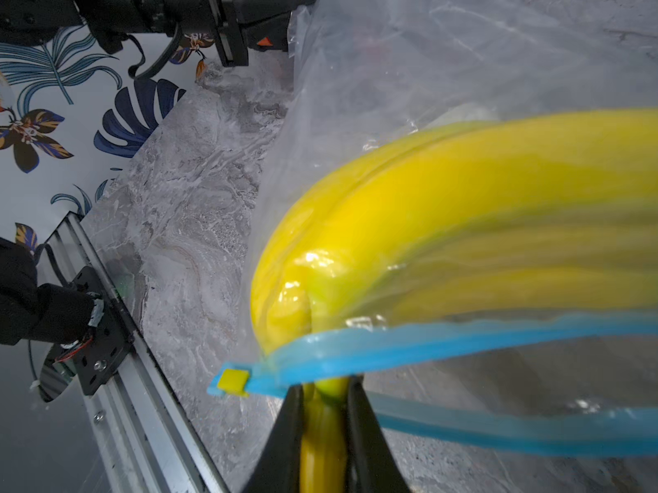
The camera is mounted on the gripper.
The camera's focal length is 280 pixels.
Operator: So how far away from us is the point at (290, 417) in this picture?
Robot: 2.7 inches.
Operator: Compare the depth of the point at (65, 39) and the point at (649, 449); which is closer to the camera?
Robot: The point at (649, 449).
Operator: For this image, is the camera closer to the point at (567, 83) or not, when compared with the point at (29, 471)? (Y/N)
Robot: Y.
Operator: Say the depth of the point at (491, 392).
Robot: 7.4 inches.
Operator: From the point at (29, 471), how far is the point at (649, 449)?
Robot: 22.1 inches.
